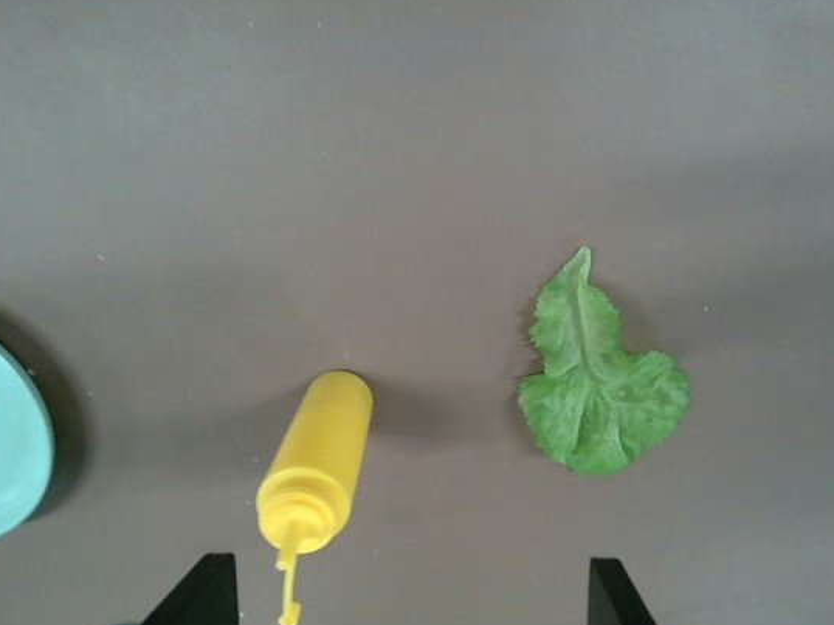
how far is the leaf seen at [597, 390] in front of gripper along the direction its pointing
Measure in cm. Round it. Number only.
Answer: 26
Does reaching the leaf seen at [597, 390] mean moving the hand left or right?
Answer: right
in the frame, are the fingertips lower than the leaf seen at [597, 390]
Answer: yes
